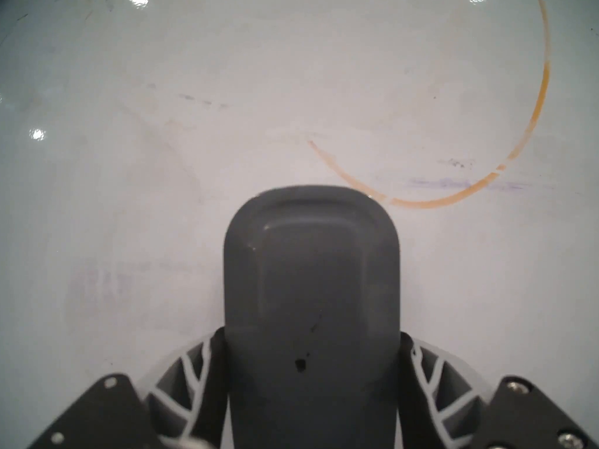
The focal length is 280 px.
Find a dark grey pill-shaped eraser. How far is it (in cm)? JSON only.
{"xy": [311, 253], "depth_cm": 8.9}
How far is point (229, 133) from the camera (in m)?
0.110
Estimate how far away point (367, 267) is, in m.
0.089
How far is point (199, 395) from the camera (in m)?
0.069
